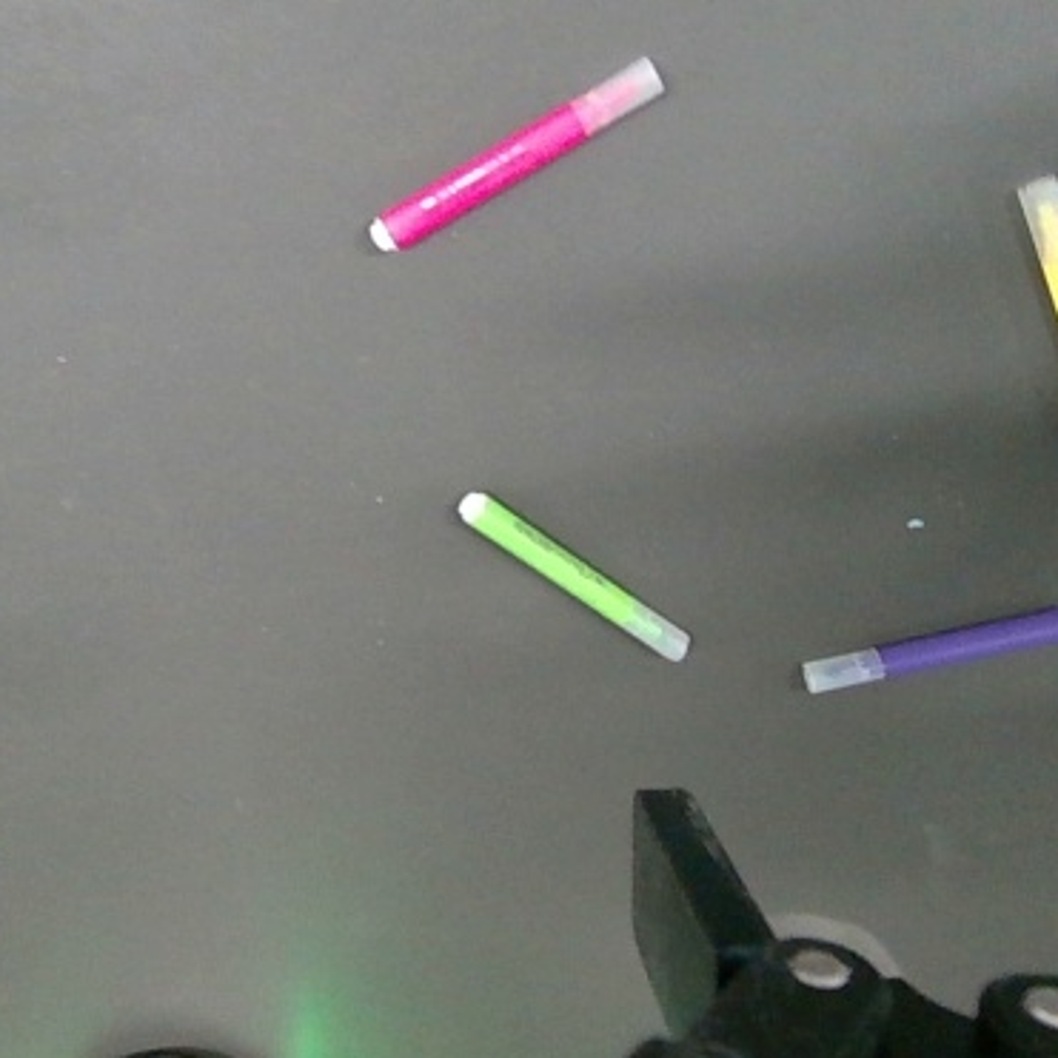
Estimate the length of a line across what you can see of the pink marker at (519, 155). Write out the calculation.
Actual size ≈ 13.4 cm
Edge pixels: (377, 241), (658, 72)
Apparent size = sqrt((658 - 377)^2 + (241 - 72)^2) = 328 px
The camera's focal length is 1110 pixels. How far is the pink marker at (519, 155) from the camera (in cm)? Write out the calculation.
Depth = focal length * actual size / apparent size = 1110 * 13.4 / 328 = 45.3 cm
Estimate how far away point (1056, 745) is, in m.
0.564
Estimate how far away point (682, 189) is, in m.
0.472
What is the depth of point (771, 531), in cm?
52.6
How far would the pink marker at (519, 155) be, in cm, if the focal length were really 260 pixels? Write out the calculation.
Depth = focal length * actual size / apparent size = 260 * 13.4 / 328 = 10.6 cm
